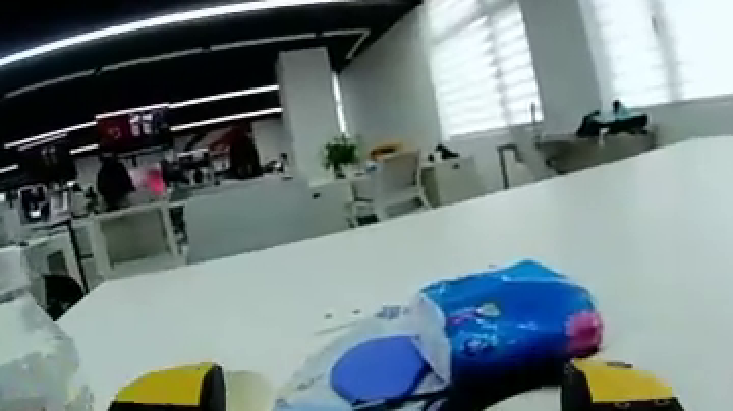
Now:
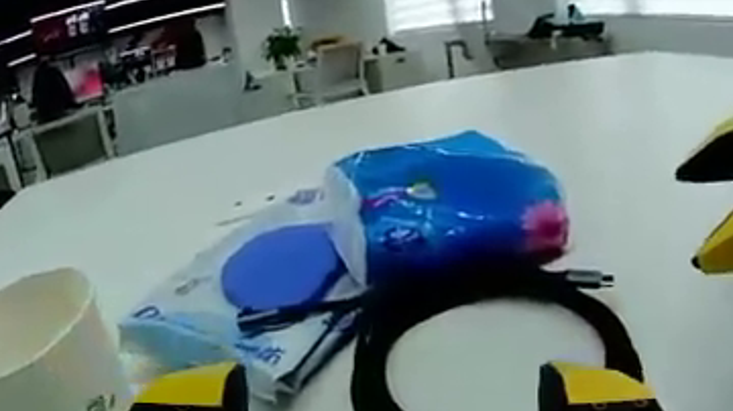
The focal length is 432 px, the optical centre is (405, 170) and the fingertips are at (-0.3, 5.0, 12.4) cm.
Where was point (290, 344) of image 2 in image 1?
out of view
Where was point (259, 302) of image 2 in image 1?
[366, 394]
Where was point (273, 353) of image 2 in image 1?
out of view
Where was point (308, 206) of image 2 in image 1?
[395, 320]
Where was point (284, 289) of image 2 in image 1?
[383, 385]
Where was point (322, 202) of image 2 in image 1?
[407, 318]
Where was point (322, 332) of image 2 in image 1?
out of view
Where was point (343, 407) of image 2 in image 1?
out of view
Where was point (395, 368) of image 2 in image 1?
out of view
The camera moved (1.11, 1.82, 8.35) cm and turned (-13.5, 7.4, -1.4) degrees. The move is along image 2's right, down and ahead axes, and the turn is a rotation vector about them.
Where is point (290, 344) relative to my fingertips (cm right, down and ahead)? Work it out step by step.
In image 1: out of view, so can't triangulate
Depth by eye ~ 18.9 cm
Right of the camera ~ -5.5 cm
Down from the camera ~ 8.3 cm
Offset = (right, down, depth) - fingertips = (-5.5, 8.3, 18.9) - (-0.3, 5.0, 12.4) = (-5.2, 3.3, 6.5) cm
Between the fingers? no
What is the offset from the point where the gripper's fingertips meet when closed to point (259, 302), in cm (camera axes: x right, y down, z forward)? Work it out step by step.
In image 1: (366, 394)
Lens distortion: too large to triangulate
Depth by eye ~ 22.1 cm
Right of the camera ~ -8.0 cm
Down from the camera ~ 7.3 cm
Offset = (right, down, depth) - fingertips = (-8.0, 7.3, 22.1) - (-0.3, 5.0, 12.4) = (-7.7, 2.3, 9.7) cm
Between the fingers? no
